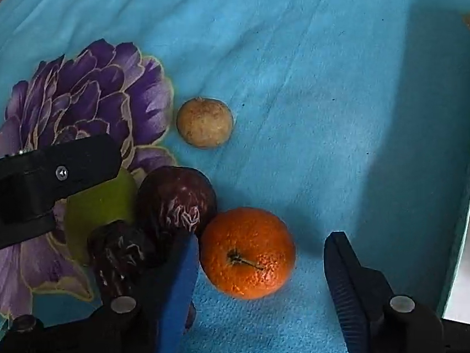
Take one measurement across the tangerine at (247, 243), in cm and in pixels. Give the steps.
True size ≈ 3.6 cm
Opposite edges: (247, 207), (247, 300)
Apparent size = 300 − 207 = 93 px
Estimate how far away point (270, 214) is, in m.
0.130
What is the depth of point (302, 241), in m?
0.139
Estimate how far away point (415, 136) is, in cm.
15.1
